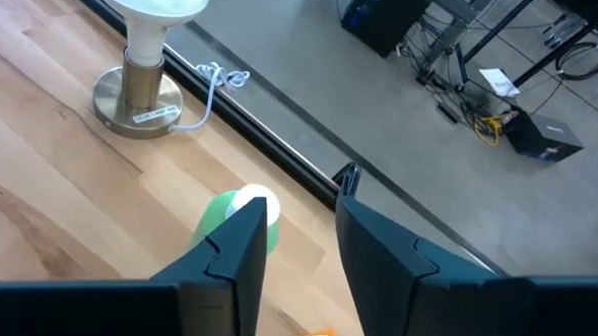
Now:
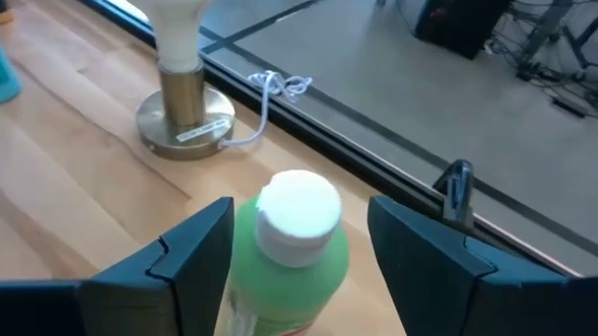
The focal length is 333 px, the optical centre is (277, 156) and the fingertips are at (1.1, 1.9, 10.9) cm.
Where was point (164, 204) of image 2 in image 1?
[120, 176]
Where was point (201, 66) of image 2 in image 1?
[163, 61]
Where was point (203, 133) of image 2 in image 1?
[156, 117]
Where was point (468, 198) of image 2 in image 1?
[355, 190]
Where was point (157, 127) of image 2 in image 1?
[114, 106]
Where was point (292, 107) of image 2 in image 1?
[233, 101]
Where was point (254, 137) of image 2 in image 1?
[199, 125]
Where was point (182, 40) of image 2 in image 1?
[151, 41]
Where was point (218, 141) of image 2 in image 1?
[169, 126]
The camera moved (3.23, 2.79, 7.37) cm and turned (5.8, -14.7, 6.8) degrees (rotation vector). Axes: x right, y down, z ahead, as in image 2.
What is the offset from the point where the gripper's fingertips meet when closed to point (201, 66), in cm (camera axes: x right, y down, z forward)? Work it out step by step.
In image 1: (163, 61)
Lens distortion: small
Corrected for the turn = (163, 61) rotated by (-5.8, 14.7, -6.8) degrees = (246, 109)
Disparity in x = 246 − 201 = 45 px
Pixels from centre = 246 − 277 = -31 px
Depth = (focal length × move right − pixels from centre × move ahead) ÷ disparity = (333 × 3.23 − (-31) × 7.37) ÷ 45 = (1075.59 − (-228.47)) ÷ 45 = 1304.06 ÷ 45 = 29.0 cm
Right of the camera = (x − centre x) × depth ÷ focal length = (201 − 277) × 29.0 ÷ 333 = -6.6 cm
Down from the camera = (y − centre y) × depth ÷ focal length = (66 − 156) × 29.0 ÷ 333 = -7.8 cm
From the fingertips = (right, down, depth) − fingertips = (-6.6, -7.8, 29.0) − (1.1, 1.9, 10.9) = (-7.7, -9.7, 18.1) cm
Between the fingers? no
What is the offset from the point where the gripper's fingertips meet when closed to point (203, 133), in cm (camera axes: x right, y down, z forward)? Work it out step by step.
In image 1: (156, 117)
Lens distortion: small
Corrected for the turn = (156, 117) rotated by (-5.8, 14.7, -6.8) degrees = (245, 161)
Disparity in x = 245 − 203 = 42 px
Pixels from centre = 245 − 277 = -32 px
Depth = (focal length × move right − pixels from centre × move ahead) ÷ disparity = (333 × 3.23 − (-32) × 7.37) ÷ 42 = (1075.59 − (-235.84)) ÷ 42 = 1311.43 ÷ 42 = 31.2 cm
Right of the camera = (x − centre x) × depth ÷ focal length = (203 − 277) × 31.2 ÷ 333 = -6.9 cm
Down from the camera = (y − centre y) × depth ÷ focal length = (133 − 156) × 31.2 ÷ 333 = -2.2 cm
From the fingertips = (right, down, depth) − fingertips = (-6.9, -2.2, 31.2) − (1.1, 1.9, 10.9) = (-8.0, -4.1, 20.3) cm
Between the fingers? no
